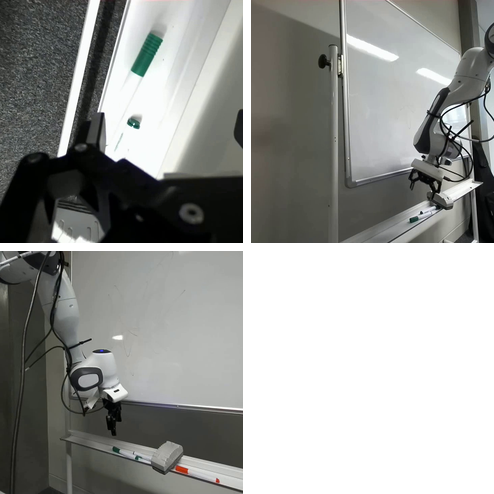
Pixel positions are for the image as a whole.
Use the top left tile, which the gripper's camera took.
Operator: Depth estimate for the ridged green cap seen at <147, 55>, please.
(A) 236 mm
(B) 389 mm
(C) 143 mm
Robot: A
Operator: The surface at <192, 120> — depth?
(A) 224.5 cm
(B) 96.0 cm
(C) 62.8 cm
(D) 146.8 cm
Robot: C
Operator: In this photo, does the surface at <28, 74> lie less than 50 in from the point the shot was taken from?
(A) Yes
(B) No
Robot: A
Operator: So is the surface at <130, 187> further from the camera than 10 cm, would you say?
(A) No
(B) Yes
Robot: A
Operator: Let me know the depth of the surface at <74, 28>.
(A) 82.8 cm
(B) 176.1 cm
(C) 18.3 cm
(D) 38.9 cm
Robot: A
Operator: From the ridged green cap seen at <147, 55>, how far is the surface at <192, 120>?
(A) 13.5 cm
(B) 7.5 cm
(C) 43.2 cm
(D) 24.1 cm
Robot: C
